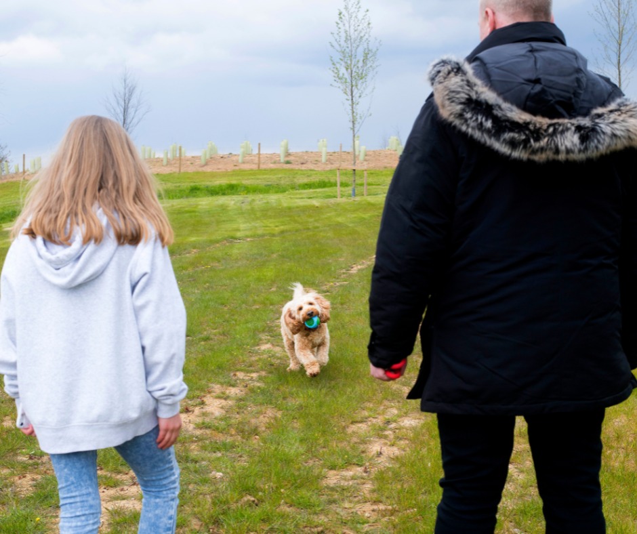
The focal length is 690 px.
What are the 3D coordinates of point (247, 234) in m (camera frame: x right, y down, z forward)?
(-1.96, -0.89, 19.23)

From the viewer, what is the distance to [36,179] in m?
2.73

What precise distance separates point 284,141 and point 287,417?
160 feet

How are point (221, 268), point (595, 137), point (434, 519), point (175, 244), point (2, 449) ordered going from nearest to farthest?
1. point (595, 137)
2. point (434, 519)
3. point (2, 449)
4. point (221, 268)
5. point (175, 244)

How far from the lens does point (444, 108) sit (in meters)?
2.32

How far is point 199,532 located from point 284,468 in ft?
2.89

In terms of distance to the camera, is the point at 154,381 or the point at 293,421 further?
the point at 293,421

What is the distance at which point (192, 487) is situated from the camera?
4410 millimetres

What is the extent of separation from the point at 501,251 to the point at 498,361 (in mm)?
371

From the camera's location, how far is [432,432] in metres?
5.26

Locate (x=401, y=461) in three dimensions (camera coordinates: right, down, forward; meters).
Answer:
(0.56, 1.32, 4.70)

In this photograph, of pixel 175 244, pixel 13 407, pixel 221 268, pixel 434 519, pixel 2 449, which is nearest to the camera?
pixel 434 519

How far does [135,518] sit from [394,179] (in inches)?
107

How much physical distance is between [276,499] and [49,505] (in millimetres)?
1380

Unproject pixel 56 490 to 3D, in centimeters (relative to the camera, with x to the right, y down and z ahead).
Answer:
(-165, 141, 438)

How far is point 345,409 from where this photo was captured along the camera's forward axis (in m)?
5.82

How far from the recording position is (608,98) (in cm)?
241

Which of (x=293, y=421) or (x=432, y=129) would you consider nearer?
(x=432, y=129)

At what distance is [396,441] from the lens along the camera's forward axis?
204 inches

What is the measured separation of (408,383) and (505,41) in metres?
4.72

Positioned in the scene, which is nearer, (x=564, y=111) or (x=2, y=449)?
(x=564, y=111)

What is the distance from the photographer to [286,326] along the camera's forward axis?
677 cm

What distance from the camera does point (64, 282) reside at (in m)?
2.43
